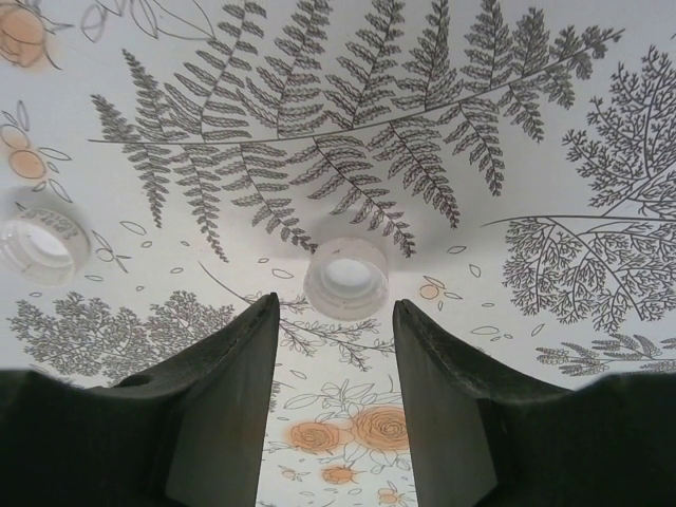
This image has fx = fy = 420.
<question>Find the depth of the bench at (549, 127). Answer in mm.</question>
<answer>127</answer>
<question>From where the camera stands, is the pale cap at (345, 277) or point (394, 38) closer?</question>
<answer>point (394, 38)</answer>
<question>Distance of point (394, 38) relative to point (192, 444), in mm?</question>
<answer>111</answer>
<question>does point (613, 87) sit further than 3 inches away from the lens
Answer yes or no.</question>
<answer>Yes.</answer>
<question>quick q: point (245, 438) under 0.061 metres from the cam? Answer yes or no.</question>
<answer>No.</answer>
